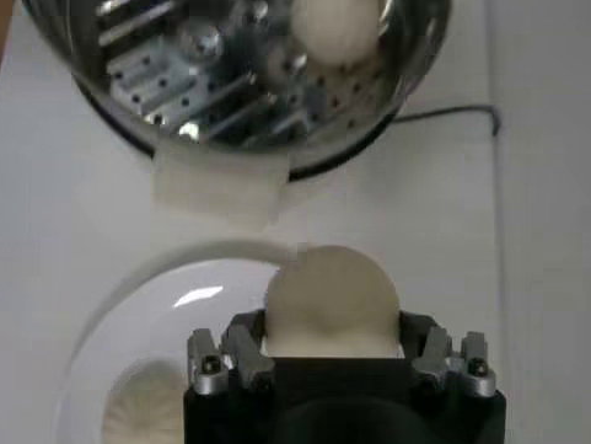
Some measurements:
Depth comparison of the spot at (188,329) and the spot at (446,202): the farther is the spot at (446,202).
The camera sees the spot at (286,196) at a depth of 50.5 cm.
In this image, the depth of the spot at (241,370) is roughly 15.0 cm.
